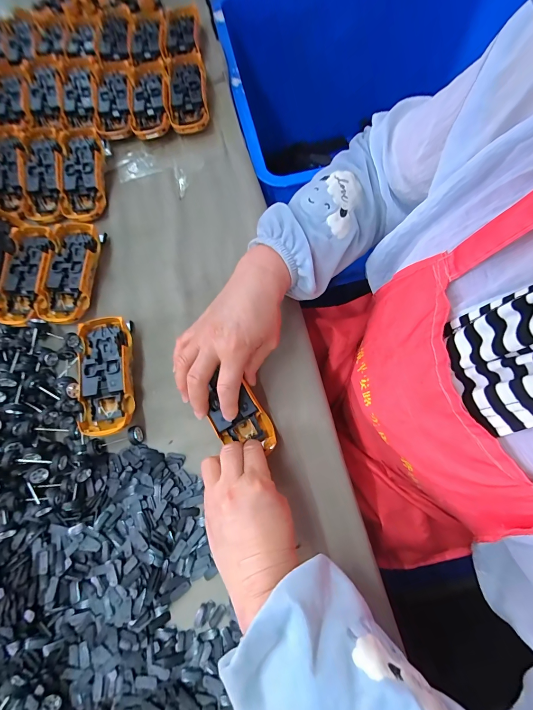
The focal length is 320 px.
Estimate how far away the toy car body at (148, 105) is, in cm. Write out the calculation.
Edge pixels: (147, 63), (152, 139)
Physical size ≈ 11.7 cm
Size in pixels = √((152 - 147)² + (139 - 63)²) = 76 px
Depth = focal length · physical size / size in pixels = 320 · 11.7 / 76 = 49.3 cm
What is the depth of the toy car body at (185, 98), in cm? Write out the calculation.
Edge pixels: (183, 55), (191, 134)
Physical size ≈ 12.2 cm
Size in pixels = √((191 - 183)² + (134 - 55)²) = 79 px
Depth = focal length · physical size / size in pixels = 320 · 12.2 / 79 = 49.4 cm
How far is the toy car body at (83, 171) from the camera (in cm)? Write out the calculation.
Edge pixels: (80, 131), (84, 222)
Physical size ≈ 12.7 cm
Size in pixels = √((84 - 80)² + (222 - 131)²) = 91 px
Depth = focal length · physical size / size in pixels = 320 · 12.7 / 91 = 44.7 cm
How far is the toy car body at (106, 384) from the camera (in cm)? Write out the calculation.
Edge pixels: (106, 317), (106, 436)
Physical size ≈ 13.2 cm
Size in pixels = 436 - 317 = 119 px
Depth = focal length · physical size / size in pixels = 320 · 13.2 / 119 = 35.5 cm
